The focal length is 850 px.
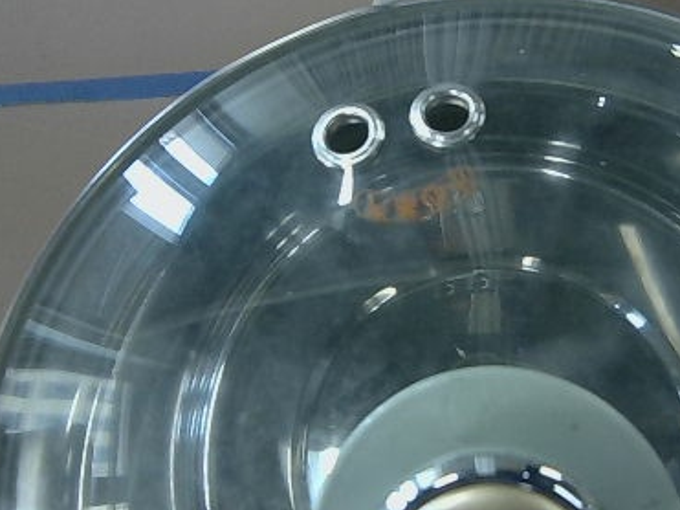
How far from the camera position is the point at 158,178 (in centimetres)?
20.3

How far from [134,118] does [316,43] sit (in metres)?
0.17

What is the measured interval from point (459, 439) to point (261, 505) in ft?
0.29

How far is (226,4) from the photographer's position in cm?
34.4

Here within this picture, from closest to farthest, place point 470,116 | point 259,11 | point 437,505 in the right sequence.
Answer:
1. point 437,505
2. point 470,116
3. point 259,11

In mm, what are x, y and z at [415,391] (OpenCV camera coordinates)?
(13, 24, 148)

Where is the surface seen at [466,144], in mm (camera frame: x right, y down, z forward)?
(30, -26, 198)

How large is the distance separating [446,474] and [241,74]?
0.354ft

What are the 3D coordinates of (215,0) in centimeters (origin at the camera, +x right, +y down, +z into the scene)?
(-5.0, -10.3, 34.5)

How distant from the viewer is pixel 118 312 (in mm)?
205

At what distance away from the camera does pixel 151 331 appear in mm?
208

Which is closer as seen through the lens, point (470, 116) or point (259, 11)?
point (470, 116)

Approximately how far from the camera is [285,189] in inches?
8.11

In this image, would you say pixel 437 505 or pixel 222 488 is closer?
pixel 437 505

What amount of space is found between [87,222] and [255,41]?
0.527ft

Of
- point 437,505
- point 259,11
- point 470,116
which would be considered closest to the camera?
point 437,505

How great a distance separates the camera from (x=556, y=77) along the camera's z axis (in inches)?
7.39

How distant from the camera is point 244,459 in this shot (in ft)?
0.71

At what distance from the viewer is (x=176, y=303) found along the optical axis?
0.21 metres

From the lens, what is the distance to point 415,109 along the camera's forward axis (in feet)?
0.65

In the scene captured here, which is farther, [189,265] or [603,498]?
[189,265]

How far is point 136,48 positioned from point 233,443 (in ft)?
0.64

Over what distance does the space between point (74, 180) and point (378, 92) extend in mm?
192
